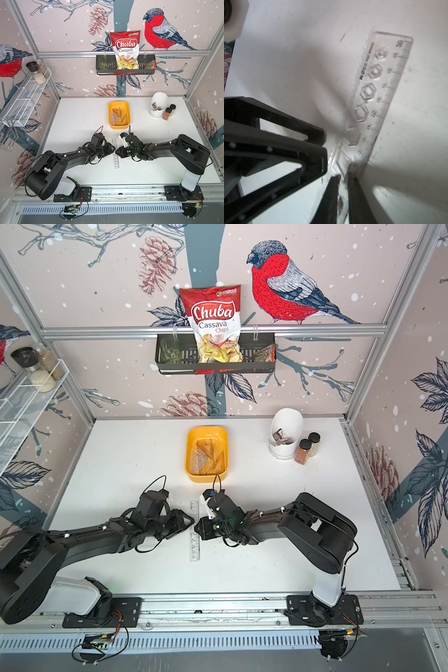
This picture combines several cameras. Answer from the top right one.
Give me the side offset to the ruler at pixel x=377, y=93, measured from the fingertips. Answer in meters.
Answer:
Right by 0.026 m
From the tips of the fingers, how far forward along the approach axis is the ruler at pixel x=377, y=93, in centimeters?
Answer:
Around 2.5 cm
